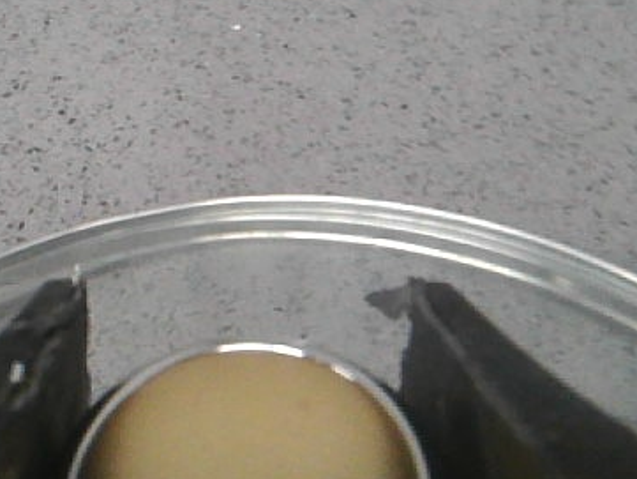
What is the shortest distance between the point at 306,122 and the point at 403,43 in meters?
0.049

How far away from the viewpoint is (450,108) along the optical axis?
26.6cm

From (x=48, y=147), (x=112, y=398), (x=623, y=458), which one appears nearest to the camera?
(x=623, y=458)

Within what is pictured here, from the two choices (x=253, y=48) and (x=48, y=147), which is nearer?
(x=48, y=147)

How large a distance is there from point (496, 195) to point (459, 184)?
10 millimetres

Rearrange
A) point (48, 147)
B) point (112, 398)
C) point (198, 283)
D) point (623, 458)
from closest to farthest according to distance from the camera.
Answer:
1. point (623, 458)
2. point (112, 398)
3. point (198, 283)
4. point (48, 147)

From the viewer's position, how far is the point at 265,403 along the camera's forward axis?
0.315 ft

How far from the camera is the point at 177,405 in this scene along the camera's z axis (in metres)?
0.096

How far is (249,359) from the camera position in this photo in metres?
0.101

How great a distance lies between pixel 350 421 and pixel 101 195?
166mm

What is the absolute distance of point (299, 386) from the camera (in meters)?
0.098

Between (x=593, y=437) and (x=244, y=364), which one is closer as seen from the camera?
(x=593, y=437)

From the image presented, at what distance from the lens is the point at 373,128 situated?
261 mm

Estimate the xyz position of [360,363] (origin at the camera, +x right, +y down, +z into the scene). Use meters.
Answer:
(0.010, 0.029, 0.210)

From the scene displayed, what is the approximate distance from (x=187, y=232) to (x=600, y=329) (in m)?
0.104

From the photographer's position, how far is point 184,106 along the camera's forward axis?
0.267m

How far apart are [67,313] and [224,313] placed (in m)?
0.116

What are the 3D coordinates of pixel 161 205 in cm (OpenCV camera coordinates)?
(-4.4, -0.9, 24.1)

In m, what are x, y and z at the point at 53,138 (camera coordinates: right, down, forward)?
(-0.081, -0.030, 0.258)

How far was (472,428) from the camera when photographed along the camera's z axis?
0.308 ft

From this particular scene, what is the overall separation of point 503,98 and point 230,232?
0.319ft

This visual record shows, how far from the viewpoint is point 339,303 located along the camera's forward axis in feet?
0.721
